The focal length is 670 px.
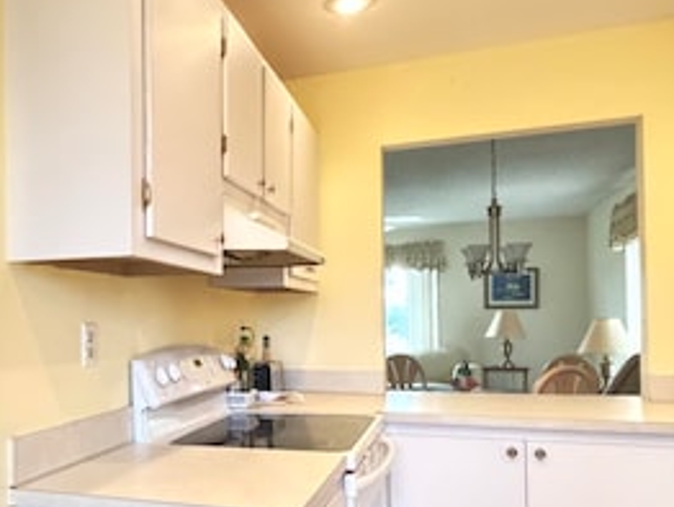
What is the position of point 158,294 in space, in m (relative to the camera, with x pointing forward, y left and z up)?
(2.22, 0.62, -0.14)

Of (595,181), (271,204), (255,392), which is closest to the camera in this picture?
(271,204)

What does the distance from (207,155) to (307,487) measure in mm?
858

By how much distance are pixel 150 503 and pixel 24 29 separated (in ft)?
3.43

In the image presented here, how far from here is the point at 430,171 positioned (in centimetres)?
491

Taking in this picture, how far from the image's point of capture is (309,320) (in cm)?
331

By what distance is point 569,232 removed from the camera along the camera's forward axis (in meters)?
6.61

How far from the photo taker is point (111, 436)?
5.68 ft

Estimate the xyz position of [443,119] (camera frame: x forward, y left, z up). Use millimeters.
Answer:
(3305, -420, 582)

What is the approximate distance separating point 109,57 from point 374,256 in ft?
6.95

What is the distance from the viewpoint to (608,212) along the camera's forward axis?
20.1 ft

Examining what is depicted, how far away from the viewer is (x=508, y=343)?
19.7ft

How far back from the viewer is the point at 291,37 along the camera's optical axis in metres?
2.93

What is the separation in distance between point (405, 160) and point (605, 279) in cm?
231

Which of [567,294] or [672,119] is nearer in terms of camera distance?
[672,119]

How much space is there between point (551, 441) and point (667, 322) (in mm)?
846

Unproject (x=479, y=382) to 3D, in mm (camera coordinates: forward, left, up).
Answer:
(5730, -1050, -1061)

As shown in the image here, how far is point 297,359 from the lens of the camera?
329 cm

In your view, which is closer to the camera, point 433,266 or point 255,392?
point 255,392

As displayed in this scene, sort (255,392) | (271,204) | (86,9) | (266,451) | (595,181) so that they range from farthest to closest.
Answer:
(595,181), (255,392), (271,204), (266,451), (86,9)

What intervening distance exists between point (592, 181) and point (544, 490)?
3.54 metres

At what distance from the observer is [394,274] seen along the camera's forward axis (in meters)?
6.29
